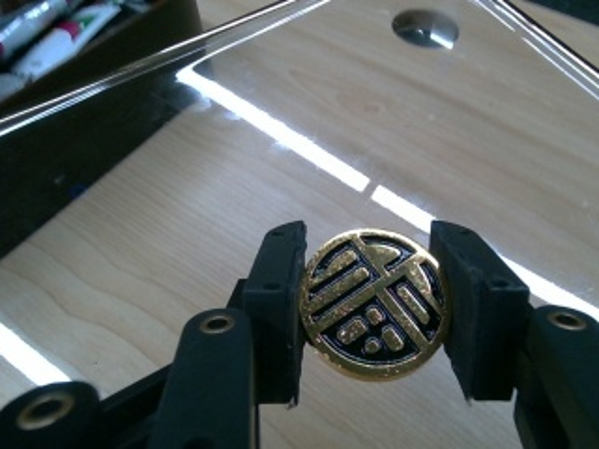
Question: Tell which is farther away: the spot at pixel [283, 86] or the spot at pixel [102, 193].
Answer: The spot at pixel [283, 86] sits farther back.

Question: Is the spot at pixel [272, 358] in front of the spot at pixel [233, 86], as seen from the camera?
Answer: Yes

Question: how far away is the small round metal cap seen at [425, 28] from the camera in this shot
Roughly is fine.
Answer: The camera is 29 cm from the small round metal cap seen at [425, 28].

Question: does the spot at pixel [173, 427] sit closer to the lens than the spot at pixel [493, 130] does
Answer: Yes

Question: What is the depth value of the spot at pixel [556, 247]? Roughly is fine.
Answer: Around 20 cm.

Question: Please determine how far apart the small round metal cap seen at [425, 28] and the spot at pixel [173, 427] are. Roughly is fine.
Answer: Looks like 32 cm.

